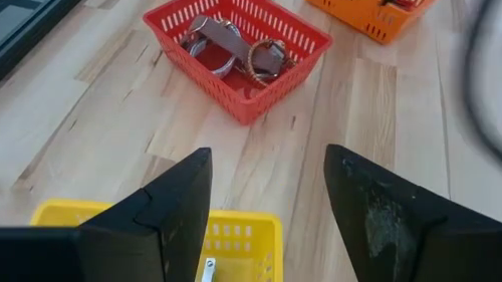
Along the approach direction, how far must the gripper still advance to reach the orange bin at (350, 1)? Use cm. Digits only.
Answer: 28.7
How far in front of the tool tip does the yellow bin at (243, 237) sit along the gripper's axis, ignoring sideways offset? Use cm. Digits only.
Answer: 7.7
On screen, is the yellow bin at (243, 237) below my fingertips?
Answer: yes
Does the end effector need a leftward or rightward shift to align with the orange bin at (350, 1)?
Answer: right
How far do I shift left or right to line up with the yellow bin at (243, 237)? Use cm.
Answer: 1.0 left
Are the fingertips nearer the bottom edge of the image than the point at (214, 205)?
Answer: no
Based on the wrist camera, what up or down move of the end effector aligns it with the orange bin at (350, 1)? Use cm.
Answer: 4.0 up
